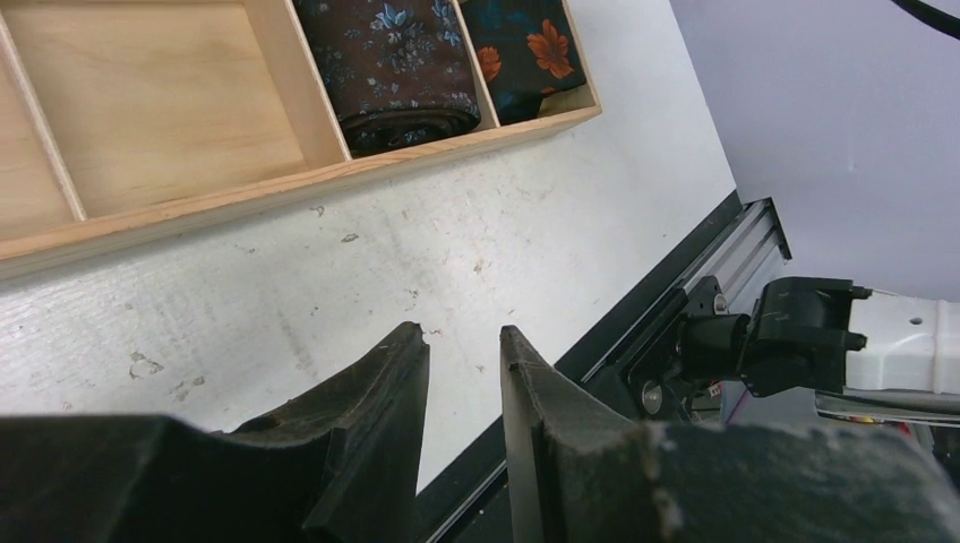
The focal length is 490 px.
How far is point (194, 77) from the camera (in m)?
0.248
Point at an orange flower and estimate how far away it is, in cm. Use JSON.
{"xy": [548, 44], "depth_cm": 32.9}
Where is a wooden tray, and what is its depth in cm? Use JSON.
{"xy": [171, 135], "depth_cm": 24.0}
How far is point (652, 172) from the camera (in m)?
0.503
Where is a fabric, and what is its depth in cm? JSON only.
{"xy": [388, 48], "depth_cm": 25.2}
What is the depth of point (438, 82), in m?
0.269
